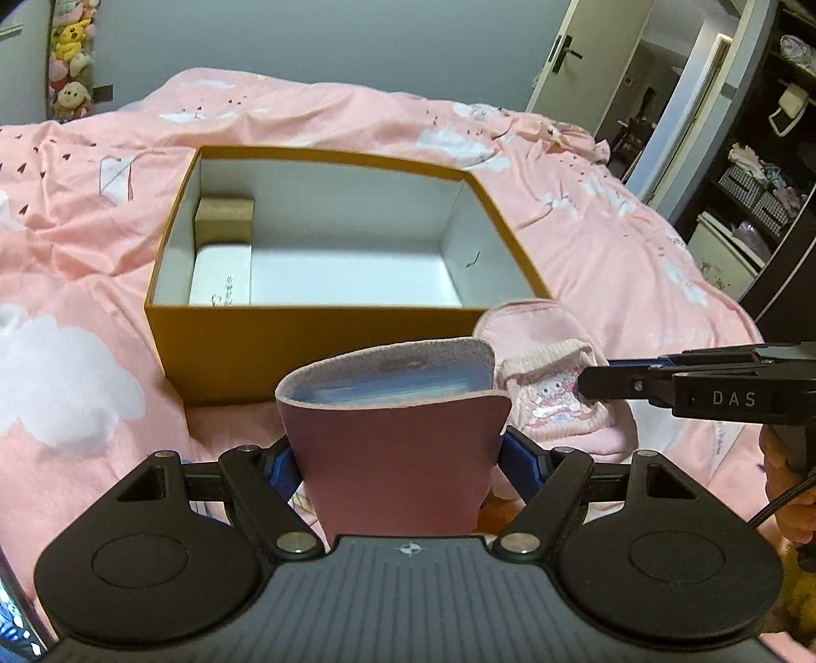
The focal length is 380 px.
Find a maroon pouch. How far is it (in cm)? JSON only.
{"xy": [393, 459], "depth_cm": 10.7}
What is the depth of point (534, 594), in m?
0.045
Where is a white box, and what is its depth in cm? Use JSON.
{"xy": [221, 275], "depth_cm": 31.4}
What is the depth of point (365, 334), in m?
0.246
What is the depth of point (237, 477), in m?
0.080
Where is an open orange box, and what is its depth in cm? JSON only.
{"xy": [286, 348], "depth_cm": 23.6}
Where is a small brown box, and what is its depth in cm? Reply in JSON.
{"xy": [223, 220], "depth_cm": 31.7}
